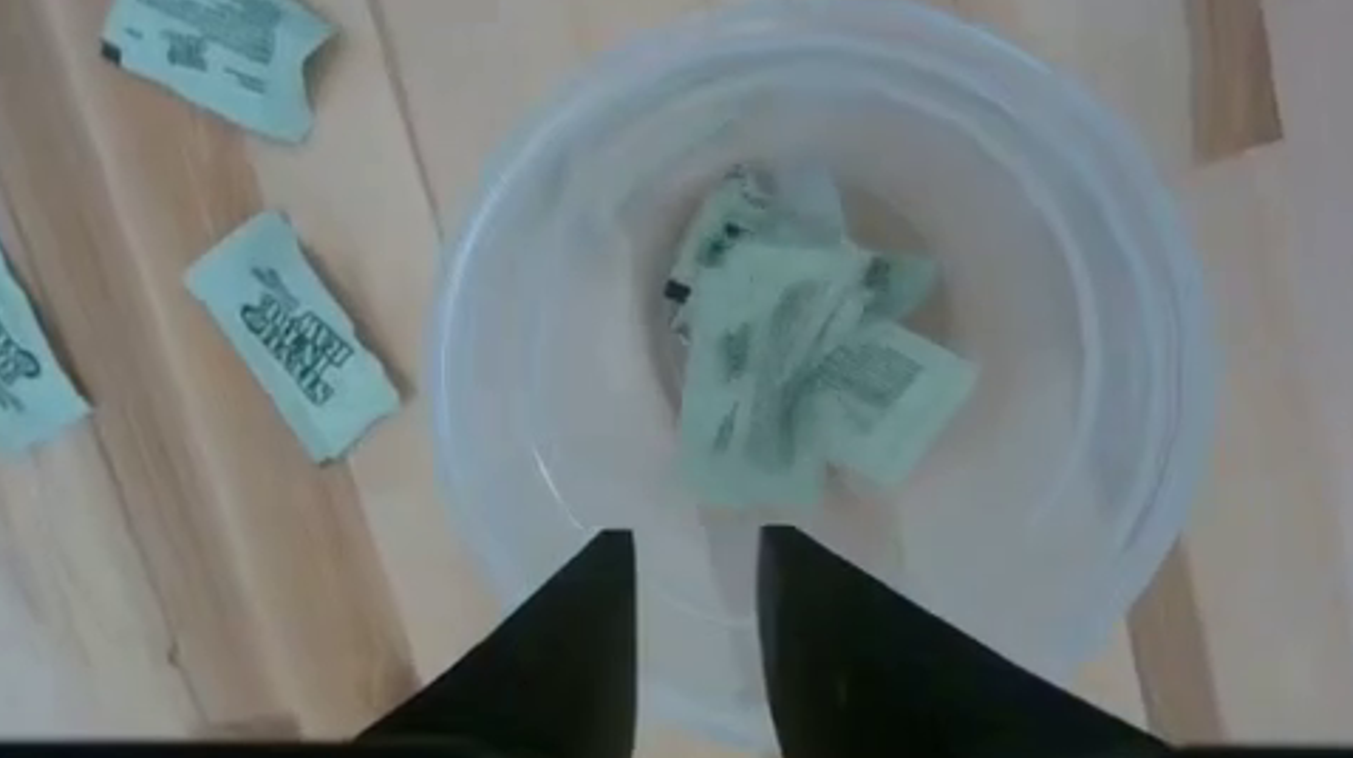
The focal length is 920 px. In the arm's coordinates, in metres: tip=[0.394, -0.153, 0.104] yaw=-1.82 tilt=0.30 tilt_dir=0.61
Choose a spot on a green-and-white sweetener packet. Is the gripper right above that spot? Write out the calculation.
Green-and-white sweetener packet: at (799, 380)
Where the gripper would land: (766, 431)
Offset right in the picture ≈ 0.007 m
Offset up in the picture ≈ 0.011 m
Picture right, in the arm's axes = (cos(yaw), sin(yaw)) = (cos(-1.82), sin(-1.82)) = (-0.247, -0.969)
Picture up, in the arm's axes = (-sin(yaw), cos(yaw)) = (0.969, -0.247)
Move = offset right × picture right + offset up × picture up = 0.007 × (-0.247, -0.969) + 0.011 × (0.969, -0.247) = (0.009, -0.009) m
Goal = tip + move = (0.394, -0.153) + (0.009, -0.009) = (0.403, -0.162) m
Length of the move = √(0.009² + (-0.009)²) = 0.013 m
Lined up (within 0.02 m)? 0.013 < 0.02, so yes
